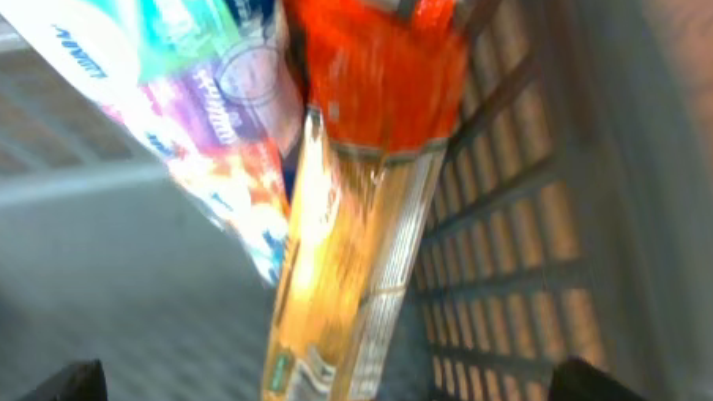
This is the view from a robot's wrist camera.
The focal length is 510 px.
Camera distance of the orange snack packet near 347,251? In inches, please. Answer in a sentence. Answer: I'd say 9.2 inches.
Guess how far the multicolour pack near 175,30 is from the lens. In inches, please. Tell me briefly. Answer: Looks like 5.7 inches.
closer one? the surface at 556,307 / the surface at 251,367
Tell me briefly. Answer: The surface at 556,307, I think.
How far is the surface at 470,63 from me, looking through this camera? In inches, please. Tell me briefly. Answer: About 8.4 inches.
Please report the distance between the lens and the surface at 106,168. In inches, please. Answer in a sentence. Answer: The surface at 106,168 sits about 14.6 inches away.
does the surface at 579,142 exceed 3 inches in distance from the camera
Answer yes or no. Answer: Yes.
